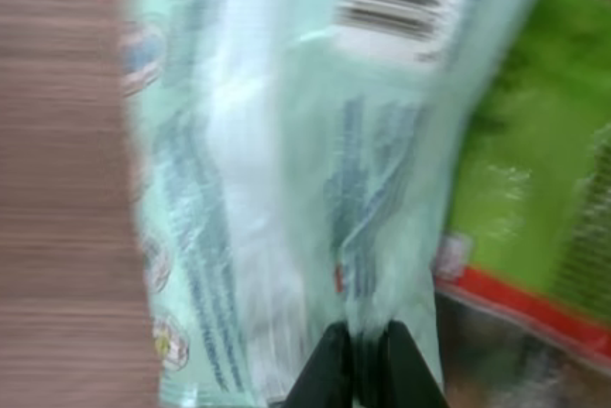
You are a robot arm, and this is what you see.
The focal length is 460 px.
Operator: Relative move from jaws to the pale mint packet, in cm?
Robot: left 1.1 / up 5.7 / forward 3.5
